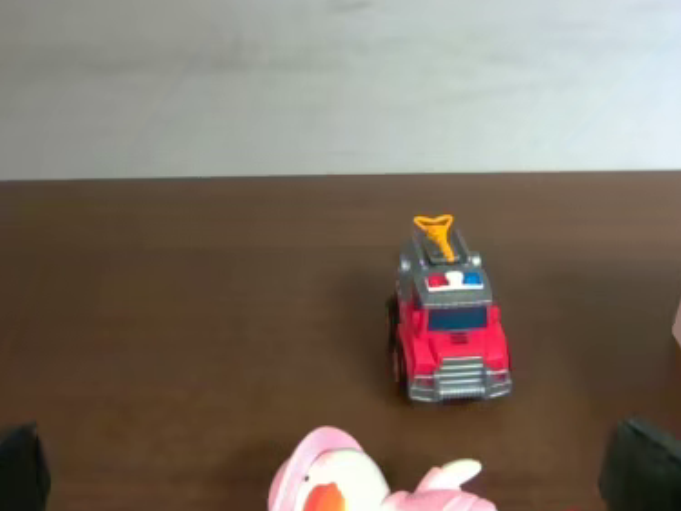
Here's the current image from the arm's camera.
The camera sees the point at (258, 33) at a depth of 0.566 m.
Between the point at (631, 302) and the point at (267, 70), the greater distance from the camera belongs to the point at (267, 70).
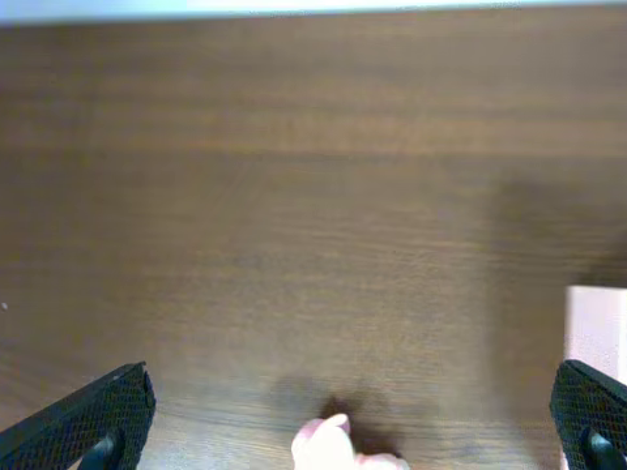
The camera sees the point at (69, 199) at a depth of 0.484 m.
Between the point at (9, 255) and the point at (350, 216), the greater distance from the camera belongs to the point at (9, 255).
